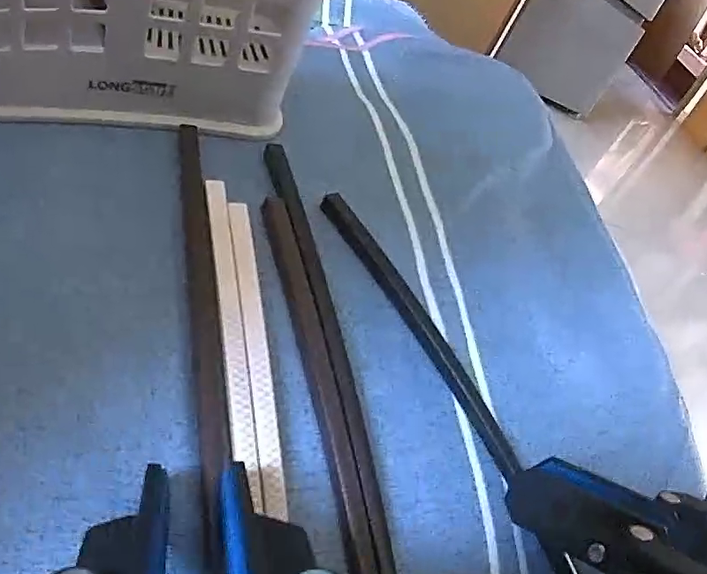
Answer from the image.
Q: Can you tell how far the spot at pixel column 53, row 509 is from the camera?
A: 10 cm
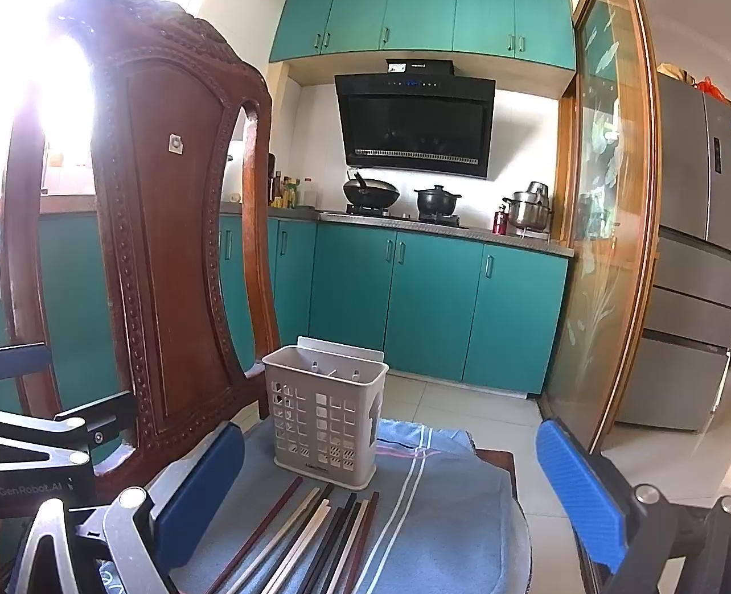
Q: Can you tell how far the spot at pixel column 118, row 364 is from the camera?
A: 29 cm
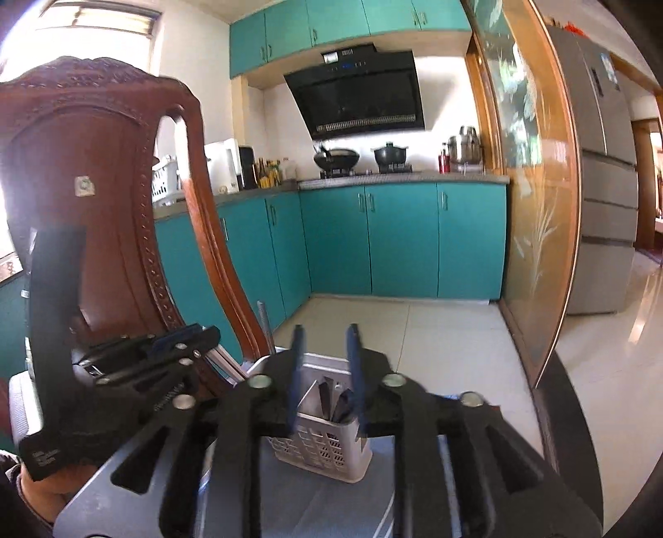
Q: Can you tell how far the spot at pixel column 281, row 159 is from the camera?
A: 206 cm
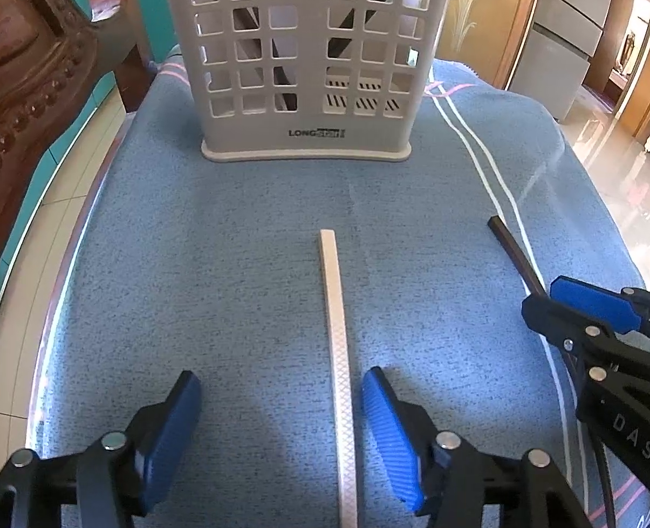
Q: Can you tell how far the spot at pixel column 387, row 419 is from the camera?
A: 9 cm
